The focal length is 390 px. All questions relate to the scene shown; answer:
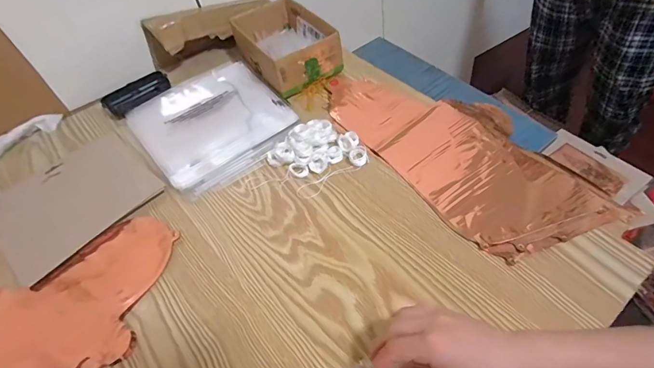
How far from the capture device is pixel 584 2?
2.892 ft

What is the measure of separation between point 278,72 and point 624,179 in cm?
67.1

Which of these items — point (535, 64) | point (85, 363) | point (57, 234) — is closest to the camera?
point (85, 363)

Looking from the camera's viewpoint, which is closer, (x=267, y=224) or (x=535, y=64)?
(x=267, y=224)

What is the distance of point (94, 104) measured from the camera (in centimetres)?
73.4

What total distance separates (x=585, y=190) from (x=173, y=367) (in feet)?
1.73

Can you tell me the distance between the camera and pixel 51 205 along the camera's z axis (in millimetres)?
577

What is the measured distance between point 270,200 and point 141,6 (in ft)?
1.48

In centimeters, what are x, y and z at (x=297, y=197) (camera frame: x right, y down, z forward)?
(-3.8, 1.9, 52.9)

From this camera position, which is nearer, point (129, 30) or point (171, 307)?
point (171, 307)

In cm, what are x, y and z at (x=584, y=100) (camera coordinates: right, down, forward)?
(74.9, -24.4, 106.8)

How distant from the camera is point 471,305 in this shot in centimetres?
39.6

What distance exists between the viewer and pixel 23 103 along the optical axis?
68.6cm

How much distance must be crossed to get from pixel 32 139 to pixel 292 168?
1.499ft

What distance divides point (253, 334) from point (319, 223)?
154 millimetres

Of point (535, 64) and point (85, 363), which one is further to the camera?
point (535, 64)

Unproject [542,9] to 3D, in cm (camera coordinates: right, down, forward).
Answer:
(56.8, -45.7, 98.6)

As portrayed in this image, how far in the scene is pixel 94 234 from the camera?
1.815ft

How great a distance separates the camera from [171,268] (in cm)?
48.6

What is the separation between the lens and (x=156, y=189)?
0.58 metres

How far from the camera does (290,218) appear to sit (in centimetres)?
50.5

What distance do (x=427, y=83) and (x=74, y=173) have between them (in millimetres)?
581

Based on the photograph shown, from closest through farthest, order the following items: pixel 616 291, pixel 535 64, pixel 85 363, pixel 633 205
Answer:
pixel 616 291 < pixel 85 363 < pixel 633 205 < pixel 535 64
